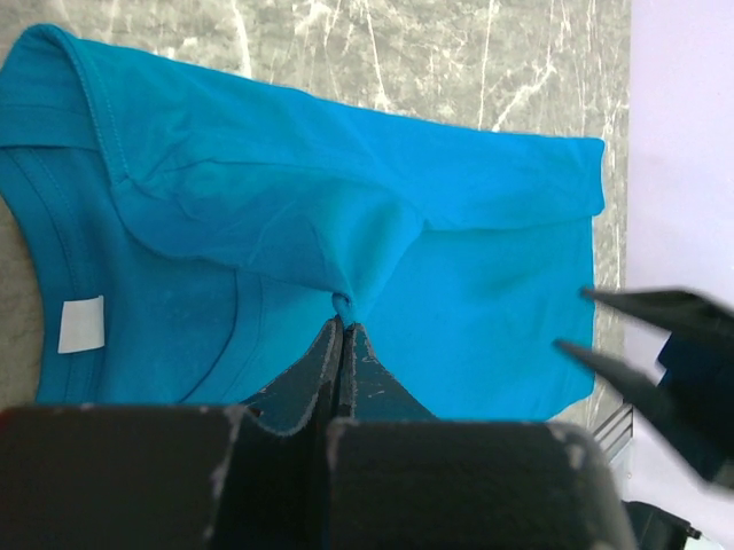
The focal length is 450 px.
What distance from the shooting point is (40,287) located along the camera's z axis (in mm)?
207

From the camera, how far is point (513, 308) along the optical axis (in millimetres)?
488

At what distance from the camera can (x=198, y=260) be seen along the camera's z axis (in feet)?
0.822

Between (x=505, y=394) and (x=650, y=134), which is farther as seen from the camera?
(x=650, y=134)

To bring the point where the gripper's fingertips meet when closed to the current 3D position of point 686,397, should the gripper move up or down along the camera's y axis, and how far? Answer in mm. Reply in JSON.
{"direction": "down", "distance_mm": 60}

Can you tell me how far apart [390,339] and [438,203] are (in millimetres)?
122

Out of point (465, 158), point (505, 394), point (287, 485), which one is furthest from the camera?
point (505, 394)

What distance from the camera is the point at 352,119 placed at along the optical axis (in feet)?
1.050

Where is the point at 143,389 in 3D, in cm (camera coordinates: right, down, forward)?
(-11.8, 5.9, 23.7)

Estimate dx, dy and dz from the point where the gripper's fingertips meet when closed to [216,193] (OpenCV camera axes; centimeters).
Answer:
(-7.7, -6.5, 9.9)

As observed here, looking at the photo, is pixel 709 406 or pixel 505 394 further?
pixel 505 394

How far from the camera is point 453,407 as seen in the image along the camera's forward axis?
433 millimetres

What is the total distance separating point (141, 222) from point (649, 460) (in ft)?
2.944

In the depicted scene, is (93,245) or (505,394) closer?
(93,245)

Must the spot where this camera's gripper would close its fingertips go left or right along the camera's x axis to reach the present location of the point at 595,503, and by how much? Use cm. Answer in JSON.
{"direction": "right", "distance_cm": 2.1}

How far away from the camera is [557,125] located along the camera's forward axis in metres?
0.528

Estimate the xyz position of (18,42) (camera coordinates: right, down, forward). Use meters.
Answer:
(-0.152, -0.103, 0.195)

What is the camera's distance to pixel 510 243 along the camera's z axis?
47.4 centimetres

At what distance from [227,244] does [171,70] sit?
95 mm

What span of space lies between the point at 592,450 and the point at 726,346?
29.1 cm

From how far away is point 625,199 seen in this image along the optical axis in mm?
691

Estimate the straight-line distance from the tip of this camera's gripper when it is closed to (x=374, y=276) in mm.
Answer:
109

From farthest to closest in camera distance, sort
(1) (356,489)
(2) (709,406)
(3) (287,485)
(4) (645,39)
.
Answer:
(4) (645,39) → (2) (709,406) → (3) (287,485) → (1) (356,489)

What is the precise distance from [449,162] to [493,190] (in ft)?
0.235

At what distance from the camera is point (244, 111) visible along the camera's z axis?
262 millimetres

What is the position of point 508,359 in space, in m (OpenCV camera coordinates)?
(0.157, 0.089, 0.490)

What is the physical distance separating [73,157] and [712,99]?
767 mm
